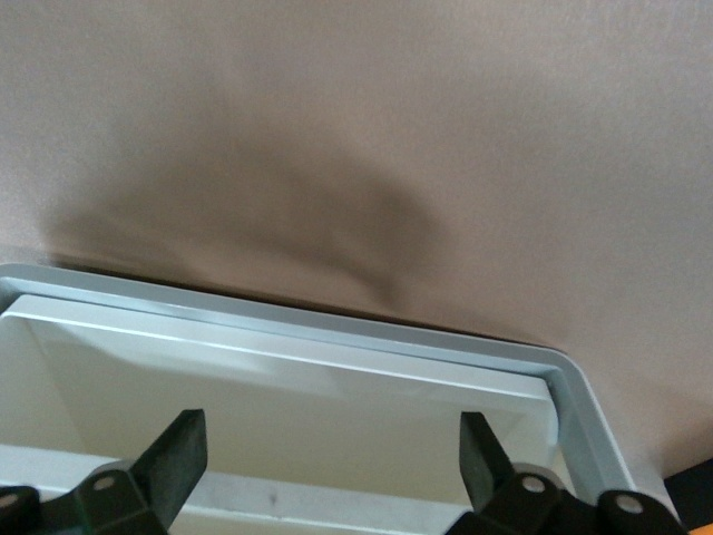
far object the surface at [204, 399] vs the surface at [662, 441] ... The surface at [662, 441].
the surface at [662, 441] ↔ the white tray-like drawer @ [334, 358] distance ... 21.5 cm.
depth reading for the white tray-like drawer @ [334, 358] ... 19.6 cm.
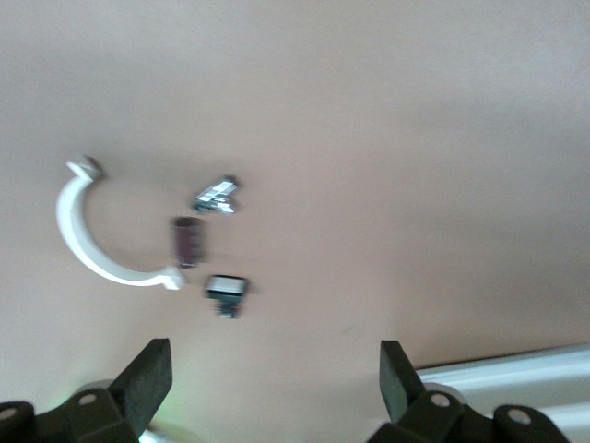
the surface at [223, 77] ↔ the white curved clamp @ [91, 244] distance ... 29.0 cm.
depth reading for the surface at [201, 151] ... 41.5 cm.
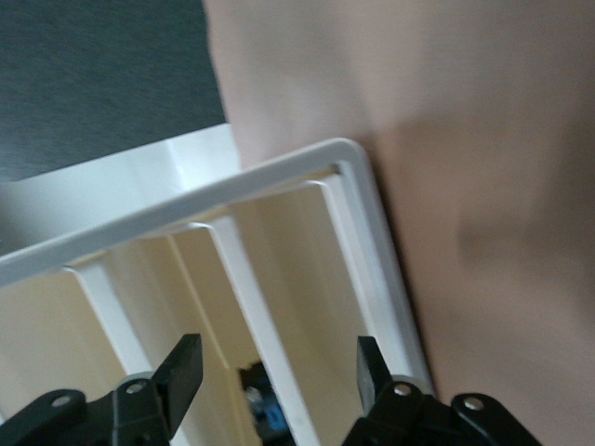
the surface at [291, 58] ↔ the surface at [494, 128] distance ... 18.9 cm.
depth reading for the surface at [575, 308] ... 12.1 cm.
